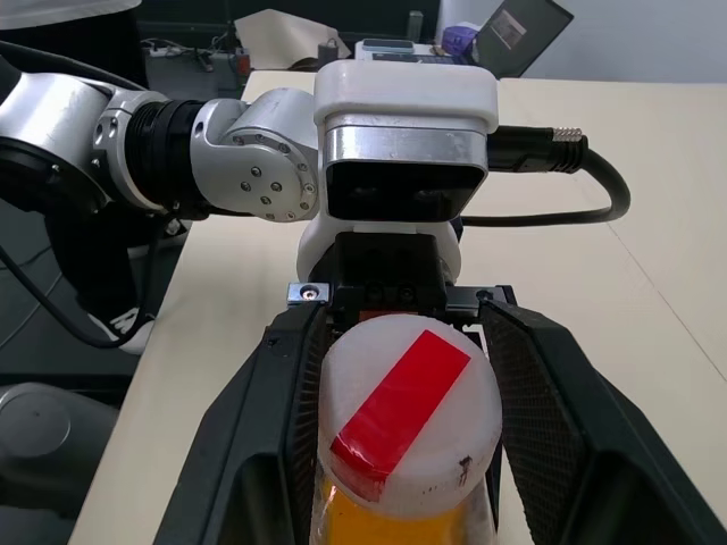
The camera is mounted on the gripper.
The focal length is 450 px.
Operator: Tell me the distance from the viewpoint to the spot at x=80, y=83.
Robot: ~24 centimeters
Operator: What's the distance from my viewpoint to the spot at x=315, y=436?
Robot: ~8 centimeters
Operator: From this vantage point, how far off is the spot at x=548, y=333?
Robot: ~8 centimeters
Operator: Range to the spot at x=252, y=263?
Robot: ~37 centimeters
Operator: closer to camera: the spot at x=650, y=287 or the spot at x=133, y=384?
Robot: the spot at x=133, y=384
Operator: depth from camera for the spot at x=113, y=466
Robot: ~24 centimeters
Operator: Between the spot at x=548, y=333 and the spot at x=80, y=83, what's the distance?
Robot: ~27 centimeters
